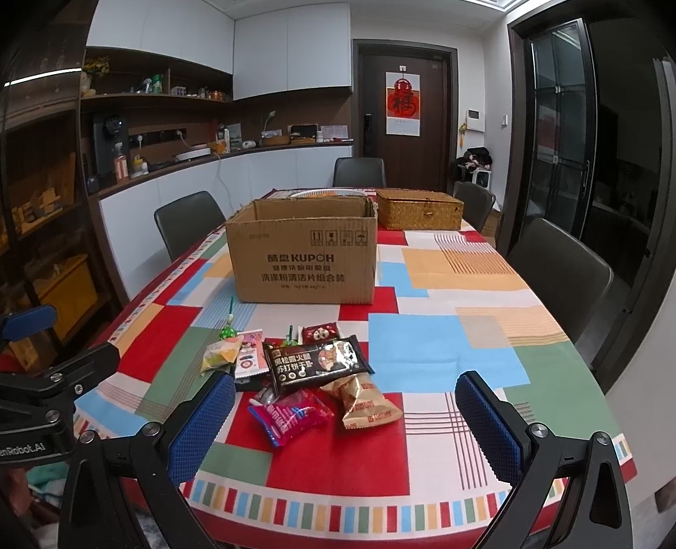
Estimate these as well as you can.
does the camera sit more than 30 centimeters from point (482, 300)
yes
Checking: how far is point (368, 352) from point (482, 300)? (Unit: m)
About 0.253 meters, straight-line.
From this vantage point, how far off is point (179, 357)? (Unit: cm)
33.7 centimeters from the camera.
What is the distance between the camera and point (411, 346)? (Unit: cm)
35.4 centimeters, roughly.
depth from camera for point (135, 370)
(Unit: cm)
The camera is 30.4 centimeters from point (135, 370).
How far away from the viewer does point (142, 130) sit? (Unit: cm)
It's 124.5 centimeters away.
